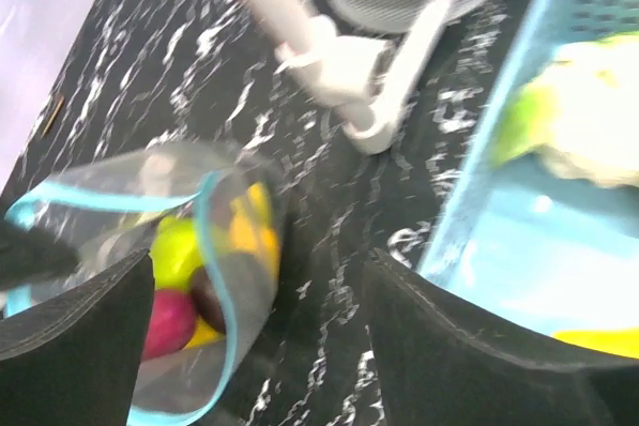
Centering the tool tip on the light-blue basket at (550, 247) calls for a sideways translation of 21.6cm to the right.
Along where the gripper points, the separation between its tips and the light-blue basket at (550, 247) is 10.8cm.
